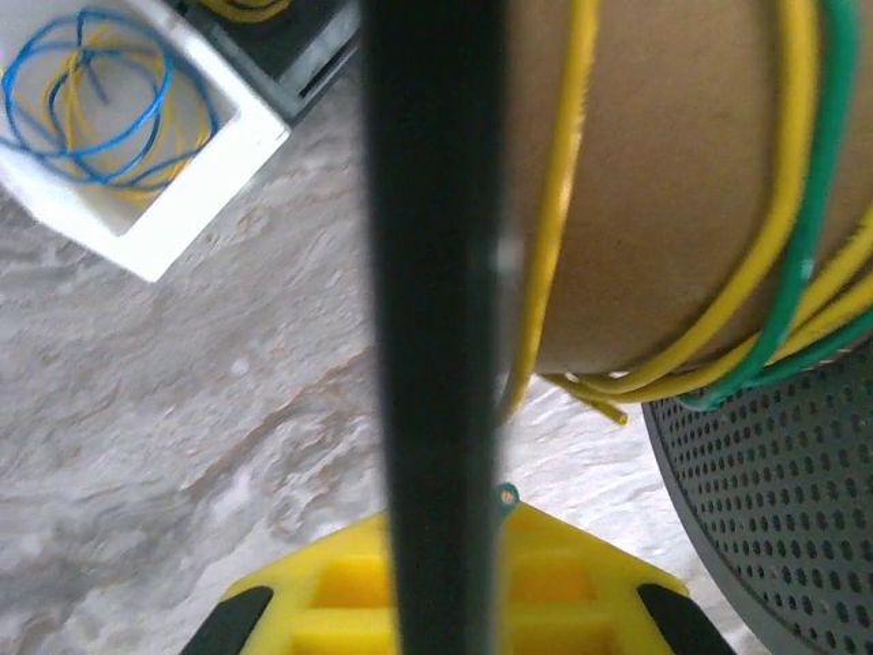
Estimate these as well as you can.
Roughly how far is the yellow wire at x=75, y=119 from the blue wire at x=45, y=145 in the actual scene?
around 3.7 cm
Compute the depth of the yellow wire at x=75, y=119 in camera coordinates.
around 33.7 cm
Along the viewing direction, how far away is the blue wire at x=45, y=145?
around 31.1 cm
